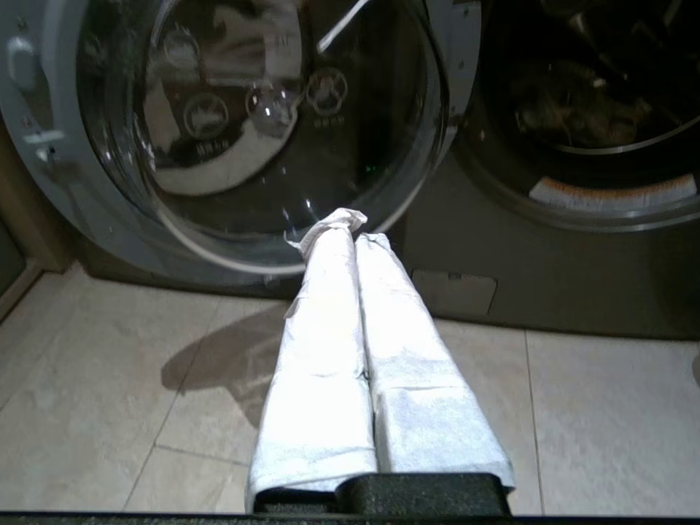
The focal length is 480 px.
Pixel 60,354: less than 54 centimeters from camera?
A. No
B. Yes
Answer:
A
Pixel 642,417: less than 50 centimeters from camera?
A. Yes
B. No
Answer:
B
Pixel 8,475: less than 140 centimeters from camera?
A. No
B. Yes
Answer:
B
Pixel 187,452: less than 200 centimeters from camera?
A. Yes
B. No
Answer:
A
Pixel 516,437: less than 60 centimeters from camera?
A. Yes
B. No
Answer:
B
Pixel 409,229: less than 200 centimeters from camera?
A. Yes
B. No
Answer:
A
